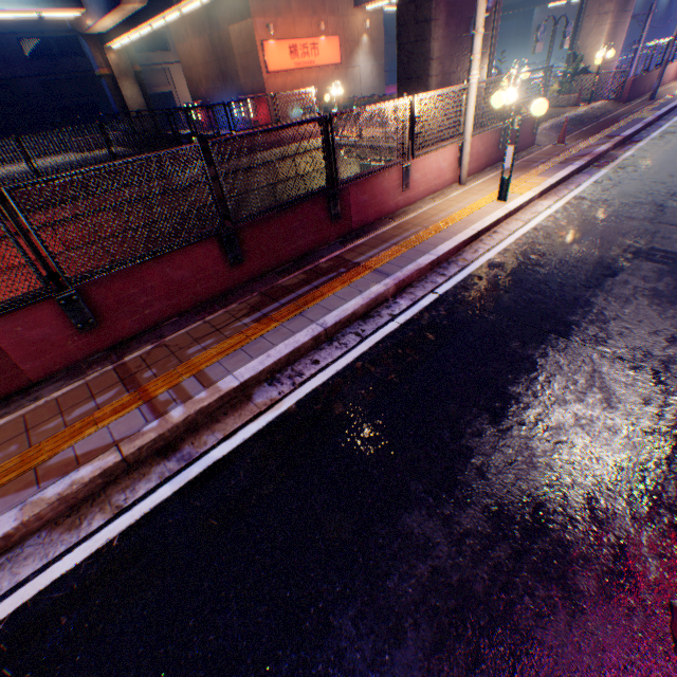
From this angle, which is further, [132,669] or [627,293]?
[627,293]

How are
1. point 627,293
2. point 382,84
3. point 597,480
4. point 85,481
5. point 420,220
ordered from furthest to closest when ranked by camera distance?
point 382,84 → point 420,220 → point 627,293 → point 85,481 → point 597,480

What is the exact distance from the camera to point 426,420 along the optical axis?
3615 mm

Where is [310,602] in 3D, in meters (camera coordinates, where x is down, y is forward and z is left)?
(1.93, 2.48, 0.21)

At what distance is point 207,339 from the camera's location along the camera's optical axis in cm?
489

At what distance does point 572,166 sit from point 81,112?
1923 inches

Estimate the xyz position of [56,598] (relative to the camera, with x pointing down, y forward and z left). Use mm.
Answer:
(2057, 2682, 2233)

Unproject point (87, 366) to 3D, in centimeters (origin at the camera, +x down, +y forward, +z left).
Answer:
(38, 463, 344)

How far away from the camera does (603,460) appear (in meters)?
3.06

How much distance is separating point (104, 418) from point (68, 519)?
3.48 ft

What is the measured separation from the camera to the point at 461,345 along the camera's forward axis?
4492 millimetres

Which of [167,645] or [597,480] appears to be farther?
[597,480]

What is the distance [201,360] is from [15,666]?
9.76 ft

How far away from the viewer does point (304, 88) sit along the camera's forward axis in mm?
24625

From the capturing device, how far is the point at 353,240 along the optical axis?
709 centimetres

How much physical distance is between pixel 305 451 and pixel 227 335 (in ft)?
7.35

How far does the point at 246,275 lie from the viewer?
19.7 feet

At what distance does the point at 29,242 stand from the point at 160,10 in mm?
23123

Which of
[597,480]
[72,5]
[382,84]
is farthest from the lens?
[382,84]

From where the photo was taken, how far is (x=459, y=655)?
85.4 inches

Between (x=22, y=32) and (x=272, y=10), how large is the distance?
26587 millimetres

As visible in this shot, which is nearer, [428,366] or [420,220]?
[428,366]

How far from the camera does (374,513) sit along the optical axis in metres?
2.92
